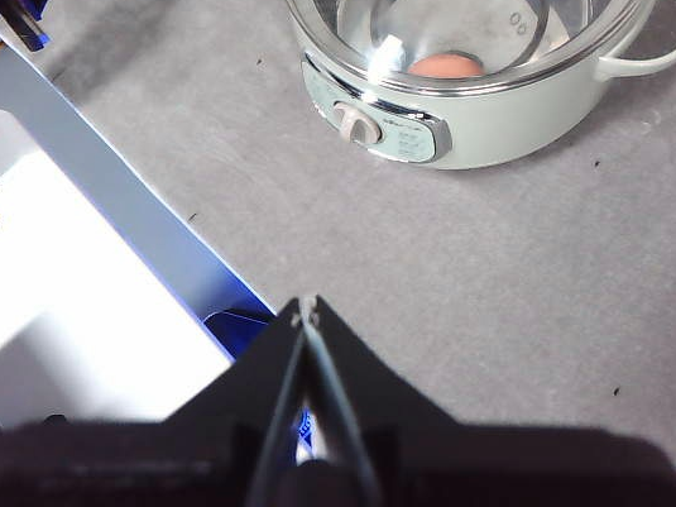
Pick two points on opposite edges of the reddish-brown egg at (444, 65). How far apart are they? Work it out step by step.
Physical size ≈ 5.1 cm
Edges: (413, 65), (479, 65)
Size in pixels = 479 - 413 = 66 px
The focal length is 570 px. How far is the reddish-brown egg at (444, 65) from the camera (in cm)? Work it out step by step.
Depth = focal length · physical size / size in pixels = 570 · 5.1 / 66 = 44.0 cm
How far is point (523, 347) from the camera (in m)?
0.41
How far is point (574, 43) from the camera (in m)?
0.33
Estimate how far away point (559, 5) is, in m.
0.44
